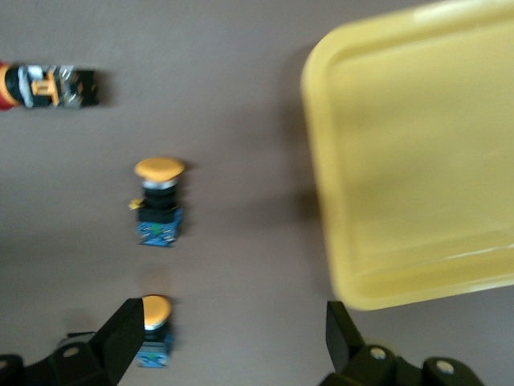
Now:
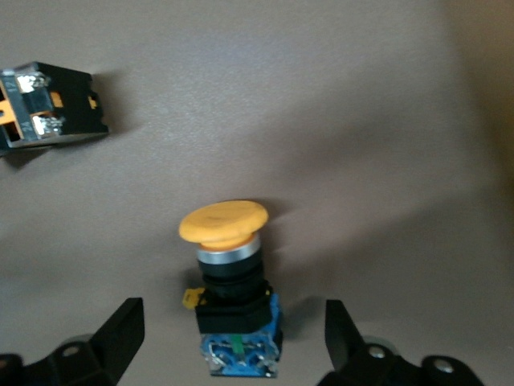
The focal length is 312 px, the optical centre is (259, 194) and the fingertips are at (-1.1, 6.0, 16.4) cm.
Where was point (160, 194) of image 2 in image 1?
[124, 146]
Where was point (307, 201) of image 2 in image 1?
[207, 165]
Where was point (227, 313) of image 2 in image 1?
[154, 212]
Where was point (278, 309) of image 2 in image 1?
[180, 217]
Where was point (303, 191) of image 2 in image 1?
[205, 160]
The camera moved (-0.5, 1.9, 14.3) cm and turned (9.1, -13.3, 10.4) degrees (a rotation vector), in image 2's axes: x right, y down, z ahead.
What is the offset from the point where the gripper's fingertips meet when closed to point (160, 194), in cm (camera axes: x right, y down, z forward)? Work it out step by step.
In image 1: (124, 146)
Lens distortion: small
Without the rotation = (124, 146) rotated by (-9.1, 13.3, -10.4) degrees = (202, 214)
Shift in x = 202 - 160 = 42 px
Pixels from centre = 202 - 259 = -57 px
Depth = (focal length × move right - pixels from centre × move ahead) / shift = (312 × (-0.5) - (-57) × 14.3) / 42 = (-156 - (-815.1)) / 42 = 659.1 / 42 = 15.7 cm
Right of the camera = (x - centre x) × depth / focal length = (160 - 259) × 15.7 / 312 = -5.0 cm
Down from the camera = (y - centre y) × depth / focal length = (194 - 194) × 15.7 / 312 = 0.0 cm
Offset = (right, down, depth) - fingertips = (-5.0, 0.0, 15.7) - (-1.1, 6.0, 16.4) = (-3.9, -6.0, -0.7) cm
If I closed now, would that point be between the fingertips? no
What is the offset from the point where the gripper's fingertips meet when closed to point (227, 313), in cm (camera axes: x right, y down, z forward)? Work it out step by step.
In image 1: (154, 212)
Lens distortion: small
Without the rotation = (154, 212) rotated by (-9.1, 13.3, -10.4) degrees = (237, 272)
Shift in y = 272 - 313 = -41 px
Pixels from centre = 272 - 194 = 78 px
Depth = (focal length × move down - pixels from centre × move ahead) / shift = (312 × 1.9 - 78 × 14.3) / (-41) = (592.8 - 1115.4) / (-41) = -522.6 / (-41) = 12.7 cm
Right of the camera = (x - centre x) × depth / focal length = (227 - 259) × 12.7 / 312 = -1.3 cm
Down from the camera = (y - centre y) × depth / focal length = (313 - 194) × 12.7 / 312 = 4.8 cm
Offset = (right, down, depth) - fingertips = (-1.3, 4.8, 12.7) - (-1.1, 6.0, 16.4) = (-0.2, -1.2, -3.7) cm
If I closed now, would that point be between the fingertips? maybe
